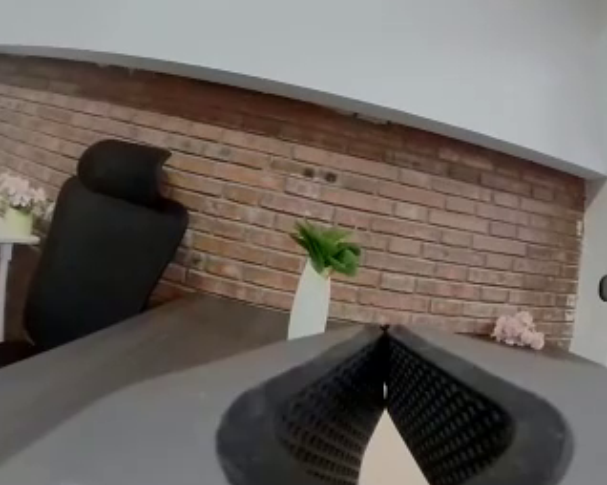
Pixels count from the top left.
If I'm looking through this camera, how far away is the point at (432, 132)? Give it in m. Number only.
0.908
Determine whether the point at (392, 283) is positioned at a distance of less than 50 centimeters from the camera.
No.
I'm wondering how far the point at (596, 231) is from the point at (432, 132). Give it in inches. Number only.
31.9
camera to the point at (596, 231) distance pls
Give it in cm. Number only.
78.6
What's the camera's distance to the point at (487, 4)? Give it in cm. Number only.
74.1
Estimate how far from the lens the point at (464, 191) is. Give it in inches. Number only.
35.6
